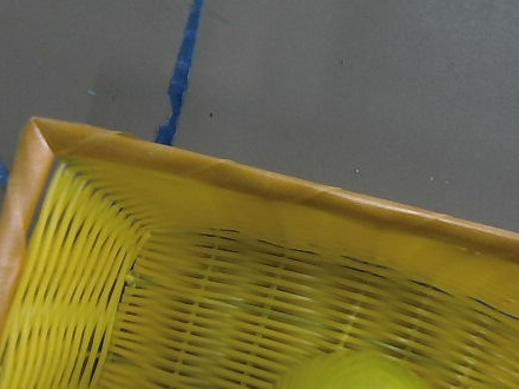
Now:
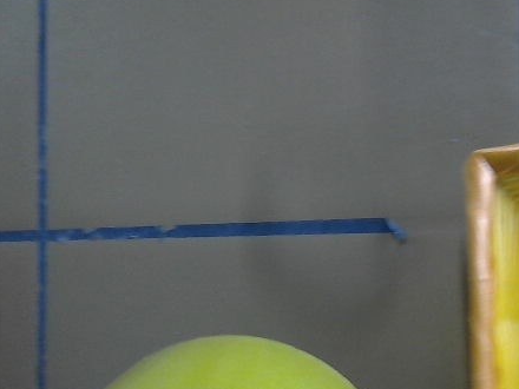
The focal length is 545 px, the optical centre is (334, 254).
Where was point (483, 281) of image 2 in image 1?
[0, 267]
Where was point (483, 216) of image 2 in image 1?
[24, 194]
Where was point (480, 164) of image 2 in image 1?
[38, 134]
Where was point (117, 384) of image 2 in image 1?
out of view
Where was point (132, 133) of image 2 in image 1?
out of view
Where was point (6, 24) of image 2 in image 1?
out of view
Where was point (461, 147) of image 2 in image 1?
[96, 103]
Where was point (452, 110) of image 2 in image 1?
[98, 55]
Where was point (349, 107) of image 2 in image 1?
out of view
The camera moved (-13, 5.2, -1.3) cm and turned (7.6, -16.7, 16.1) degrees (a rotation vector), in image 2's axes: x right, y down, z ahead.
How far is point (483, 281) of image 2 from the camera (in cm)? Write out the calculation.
Same point in image 1: (0, 267)
Lens distortion: small
With the camera's turn undone = (0, 267) rotated by (-7.6, 16.7, -16.1) degrees = (208, 397)
Disparity in x = 208 - 483 = -275 px
Pixels from centre = 208 - 334 = -126 px
Depth = (focal length × move right - pixels from centre × move ahead) / disparity = (545 × (-13) - (-126) × (-1.3)) / (-275) = (-7085 - 163.8) / (-275) = -7248.8 / (-275) = 26.4 cm
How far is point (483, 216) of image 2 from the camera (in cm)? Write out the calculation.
Same point in image 1: (24, 194)
Lens distortion: small
With the camera's turn undone = (24, 194) rotated by (-7.6, 16.7, -16.1) degrees = (212, 327)
Disparity in x = 212 - 483 = -271 px
Pixels from centre = 212 - 334 = -122 px
Depth = (focal length × move right - pixels from centre × move ahead) / disparity = (545 × (-13) - (-122) × (-1.3)) / (-271) = (-7085 - 158.6) / (-271) = -7243.6 / (-271) = 26.7 cm
